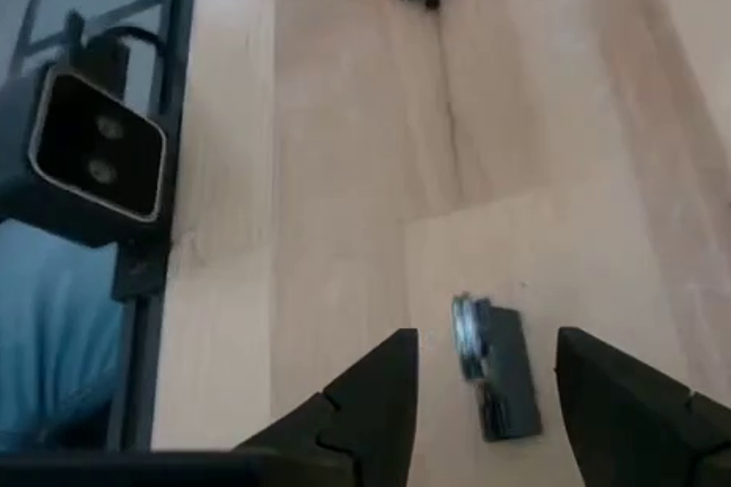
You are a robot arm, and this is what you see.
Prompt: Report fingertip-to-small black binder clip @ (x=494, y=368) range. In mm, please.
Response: 19 mm

